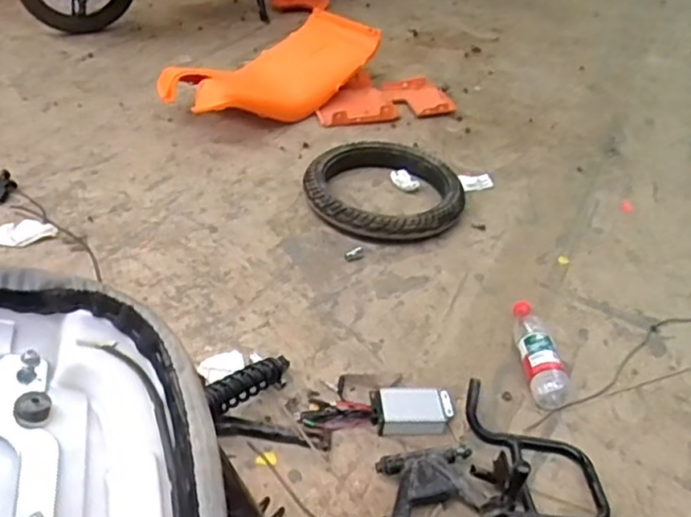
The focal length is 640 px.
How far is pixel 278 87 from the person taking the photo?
1595mm

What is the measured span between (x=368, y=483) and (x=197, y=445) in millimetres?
583

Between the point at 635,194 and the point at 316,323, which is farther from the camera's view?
the point at 635,194

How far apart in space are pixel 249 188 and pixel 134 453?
1.042 meters

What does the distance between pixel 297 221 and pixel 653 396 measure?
29.22 inches

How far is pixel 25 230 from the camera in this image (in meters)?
1.232

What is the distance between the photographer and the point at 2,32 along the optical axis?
1.895 m

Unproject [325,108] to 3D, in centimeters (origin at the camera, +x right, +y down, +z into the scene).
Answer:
(-5.3, -38.8, 165.6)

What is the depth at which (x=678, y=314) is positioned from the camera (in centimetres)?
115.8

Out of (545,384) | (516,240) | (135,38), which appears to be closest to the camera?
(545,384)

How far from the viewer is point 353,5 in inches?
88.07

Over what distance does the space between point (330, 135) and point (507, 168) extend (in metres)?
0.451

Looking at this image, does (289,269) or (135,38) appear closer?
(289,269)

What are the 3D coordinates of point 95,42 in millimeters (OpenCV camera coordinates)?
(-743, -643, 1900)

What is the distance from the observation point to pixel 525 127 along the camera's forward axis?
1.566 meters

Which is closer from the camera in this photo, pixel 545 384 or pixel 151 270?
pixel 545 384

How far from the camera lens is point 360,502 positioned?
2.939 ft

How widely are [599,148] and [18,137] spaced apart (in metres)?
1.360

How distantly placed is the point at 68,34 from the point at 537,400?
170.0cm

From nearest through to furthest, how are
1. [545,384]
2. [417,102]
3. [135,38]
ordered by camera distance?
[545,384], [417,102], [135,38]

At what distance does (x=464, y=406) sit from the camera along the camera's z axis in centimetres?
100.7

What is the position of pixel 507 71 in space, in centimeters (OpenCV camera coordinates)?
(43.9, -50.7, 173.7)

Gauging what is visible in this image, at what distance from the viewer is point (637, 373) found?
108.5 centimetres
